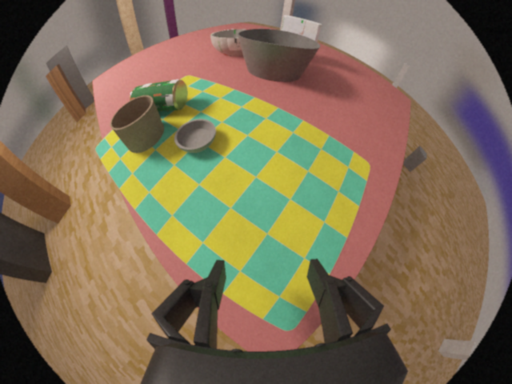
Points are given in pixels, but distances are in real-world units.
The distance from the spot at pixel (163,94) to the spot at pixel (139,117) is 72 millimetres.
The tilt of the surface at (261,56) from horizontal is 76°.
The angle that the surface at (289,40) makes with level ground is 76°.
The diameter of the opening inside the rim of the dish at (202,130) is 63 millimetres.
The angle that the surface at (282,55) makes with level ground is 76°.
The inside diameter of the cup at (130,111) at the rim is 84 millimetres.
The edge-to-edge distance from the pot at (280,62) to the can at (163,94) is 170 millimetres.
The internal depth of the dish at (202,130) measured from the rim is 16 millimetres.
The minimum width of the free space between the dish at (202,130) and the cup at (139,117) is 43 millimetres.
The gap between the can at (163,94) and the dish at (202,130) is 58 millimetres.
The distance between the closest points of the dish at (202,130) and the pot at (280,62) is 214 millimetres.
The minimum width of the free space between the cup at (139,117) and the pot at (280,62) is 244 millimetres.
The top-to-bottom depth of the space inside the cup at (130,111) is 63 millimetres.
